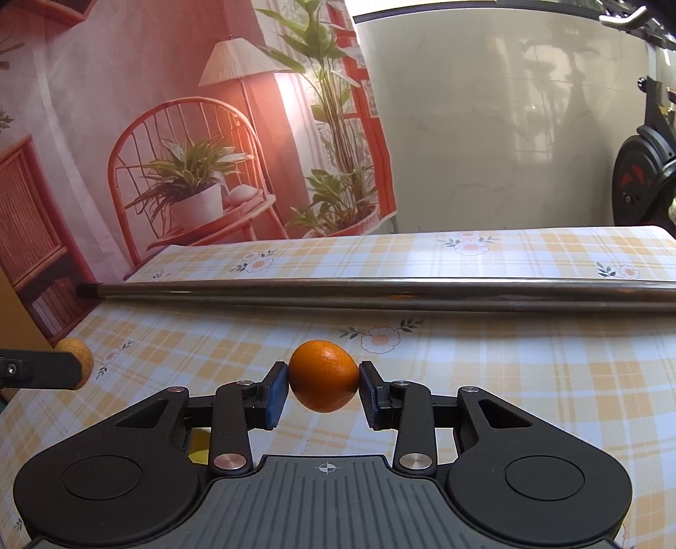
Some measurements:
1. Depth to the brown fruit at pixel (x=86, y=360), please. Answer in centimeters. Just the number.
12.7
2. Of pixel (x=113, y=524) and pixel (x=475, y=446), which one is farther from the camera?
pixel (x=475, y=446)
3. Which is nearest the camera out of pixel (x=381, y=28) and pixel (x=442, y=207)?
pixel (x=381, y=28)
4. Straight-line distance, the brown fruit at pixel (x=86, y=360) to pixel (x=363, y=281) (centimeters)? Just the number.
21.3
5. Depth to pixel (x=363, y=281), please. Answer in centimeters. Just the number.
26.4
